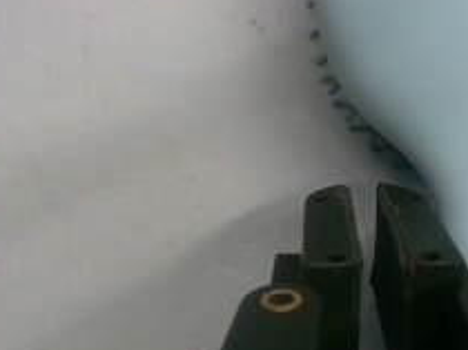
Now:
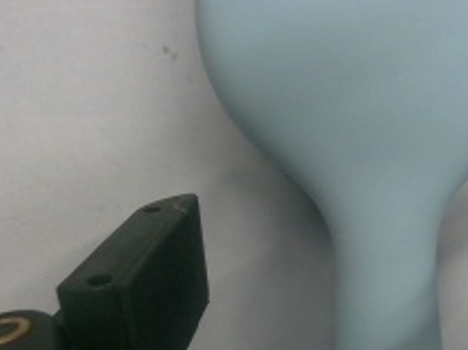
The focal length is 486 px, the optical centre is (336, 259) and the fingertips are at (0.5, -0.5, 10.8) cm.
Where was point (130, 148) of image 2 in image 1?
[218, 120]
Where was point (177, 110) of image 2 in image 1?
[264, 83]
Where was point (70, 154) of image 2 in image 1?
[159, 124]
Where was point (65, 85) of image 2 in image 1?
[154, 55]
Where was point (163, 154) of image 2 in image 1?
[251, 127]
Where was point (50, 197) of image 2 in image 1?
[141, 167]
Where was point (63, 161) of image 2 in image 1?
[153, 131]
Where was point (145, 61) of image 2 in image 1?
[233, 33]
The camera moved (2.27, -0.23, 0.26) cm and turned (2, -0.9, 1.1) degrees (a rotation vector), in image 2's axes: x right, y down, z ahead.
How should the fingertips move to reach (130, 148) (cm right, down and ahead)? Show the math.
Same point in image 1: (218, 120)
Lens distortion: small
With the camera's turn undone = (218, 120) rotated by (-2, 0.9, -1.1) degrees = (225, 141)
Parallax in x = 225 - 130 = 95 px
Pixels from centre = 225 - 336 = -111 px
Depth = (focal length × move right - pixels from centre × move ahead) / parallax = (486 × 2.27 - (-111) × 0.26) / 95 = (1103.22 - (-28.86)) / 95 = 1132.08 / 95 = 11.9 cm
Right of the camera = (x - centre x) × depth / focal length = (130 - 336) × 11.9 / 486 = -5.0 cm
Down from the camera = (y - centre y) × depth / focal length = (148 - 259) × 11.9 / 486 = -2.7 cm
Offset = (right, down, depth) - fingertips = (-5.0, -2.7, 11.9) - (0.5, -0.5, 10.8) = (-5.5, -2.2, 1.1) cm
Would closing now pinch that exact spot? no
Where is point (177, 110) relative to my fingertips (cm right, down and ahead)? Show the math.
Same point in image 1: (264, 83)
Lens distortion: small
With the camera's turn undone = (264, 83) rotated by (-2, 0.9, -1.1) degrees = (269, 104)
Parallax in x = 269 - 177 = 92 px
Pixels from centre = 269 - 336 = -67 px
Depth = (focal length × move right - pixels from centre × move ahead) / parallax = (486 × 2.27 - (-67) × 0.26) / 92 = (1103.22 - (-17.42)) / 92 = 1120.64 / 92 = 12.2 cm
Right of the camera = (x - centre x) × depth / focal length = (177 - 336) × 12.2 / 486 = -4.0 cm
Down from the camera = (y - centre y) × depth / focal length = (110 - 259) × 12.2 / 486 = -3.7 cm
Offset = (right, down, depth) - fingertips = (-4.0, -3.7, 12.2) - (0.5, -0.5, 10.8) = (-4.5, -3.2, 1.4) cm
Would closing now pinch that exact spot? no
